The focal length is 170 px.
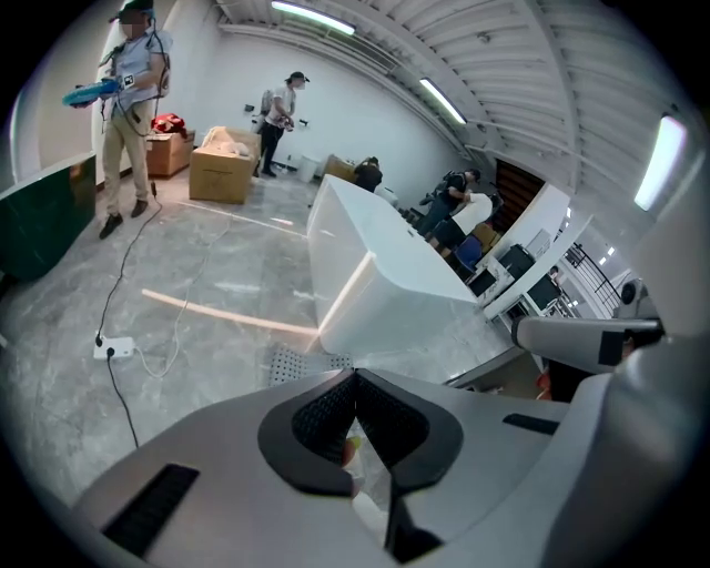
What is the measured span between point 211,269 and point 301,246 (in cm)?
74.0

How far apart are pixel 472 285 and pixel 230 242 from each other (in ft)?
10.531

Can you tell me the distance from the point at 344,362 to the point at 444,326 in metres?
0.651

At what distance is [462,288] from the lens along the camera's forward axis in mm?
858

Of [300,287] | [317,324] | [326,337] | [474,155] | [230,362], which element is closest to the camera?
[230,362]

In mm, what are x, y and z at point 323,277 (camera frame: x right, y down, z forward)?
(-175, -57, 986)

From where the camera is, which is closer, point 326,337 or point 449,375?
point 326,337

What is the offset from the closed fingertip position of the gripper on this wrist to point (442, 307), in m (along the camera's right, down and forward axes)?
(0.409, 0.042, 0.619)

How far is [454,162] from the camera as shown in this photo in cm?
356.8

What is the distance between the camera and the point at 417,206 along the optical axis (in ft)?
14.429

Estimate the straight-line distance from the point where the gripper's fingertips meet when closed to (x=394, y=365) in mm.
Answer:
1033

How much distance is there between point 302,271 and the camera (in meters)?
1.211

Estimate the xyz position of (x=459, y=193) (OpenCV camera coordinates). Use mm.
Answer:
(1784, -1572, 2315)

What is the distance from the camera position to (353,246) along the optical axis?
2.312 ft

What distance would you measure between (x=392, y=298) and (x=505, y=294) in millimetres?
2977

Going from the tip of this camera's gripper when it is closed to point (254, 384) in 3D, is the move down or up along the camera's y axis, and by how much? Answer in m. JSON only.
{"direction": "down", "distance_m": 0.359}

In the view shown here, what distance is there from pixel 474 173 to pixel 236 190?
11.806ft

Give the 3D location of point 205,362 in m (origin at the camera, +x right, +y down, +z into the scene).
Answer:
(-0.626, 0.319, 0.544)

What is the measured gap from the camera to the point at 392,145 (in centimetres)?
314.6

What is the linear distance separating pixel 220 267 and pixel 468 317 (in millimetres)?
2832

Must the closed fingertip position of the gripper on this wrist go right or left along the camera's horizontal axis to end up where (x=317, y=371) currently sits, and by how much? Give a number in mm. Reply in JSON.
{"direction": "left", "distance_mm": 181}

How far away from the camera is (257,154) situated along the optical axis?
1.466 meters

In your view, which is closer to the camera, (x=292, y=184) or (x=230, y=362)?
(x=230, y=362)

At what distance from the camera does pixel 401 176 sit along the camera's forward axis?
371.1 centimetres

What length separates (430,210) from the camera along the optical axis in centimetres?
285.4

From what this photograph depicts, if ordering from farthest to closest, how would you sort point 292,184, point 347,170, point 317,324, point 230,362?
point 347,170, point 292,184, point 317,324, point 230,362

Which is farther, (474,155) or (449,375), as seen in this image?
(474,155)
